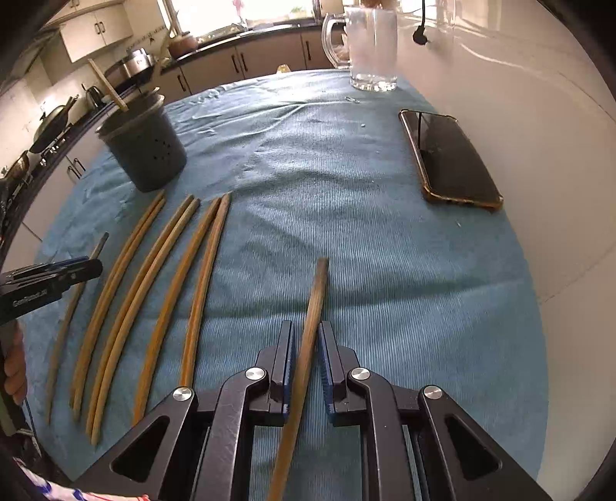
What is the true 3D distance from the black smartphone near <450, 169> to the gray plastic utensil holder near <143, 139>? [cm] 29.6 cm.
